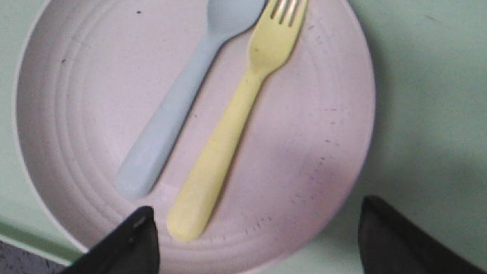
Question: Sideways adjustment for the plate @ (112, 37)?
Answer: Left: 9.1 cm.

Question: 9 cm forward along the gripper axis — would that still leave it short of the fork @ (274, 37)? (yes/no)
Answer: Yes.

Question: Lining up with the fork — what's the left/right and up/down move for the gripper?
Answer: Right: 0.8 cm and up: 3.3 cm.

Question: How far must the jaws travel forward to reach the level of the plate?
Answer: Around 15.4 cm.

